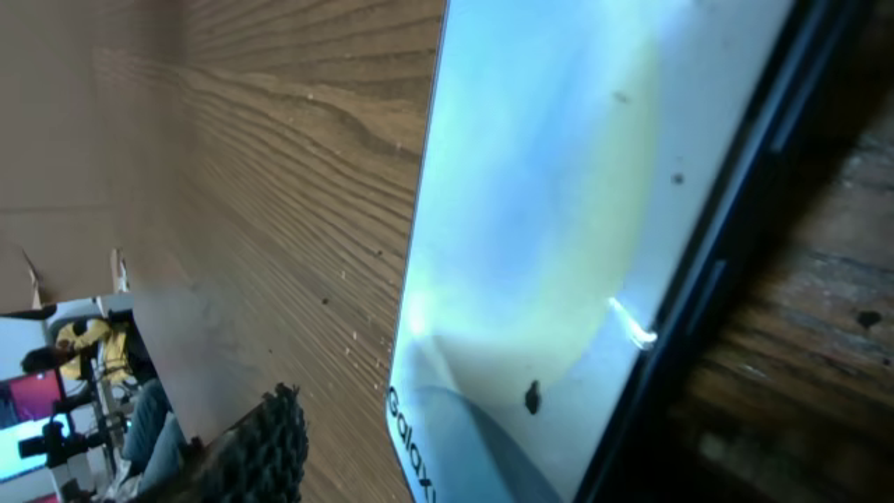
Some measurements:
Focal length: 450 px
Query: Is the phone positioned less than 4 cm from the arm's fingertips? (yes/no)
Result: No.
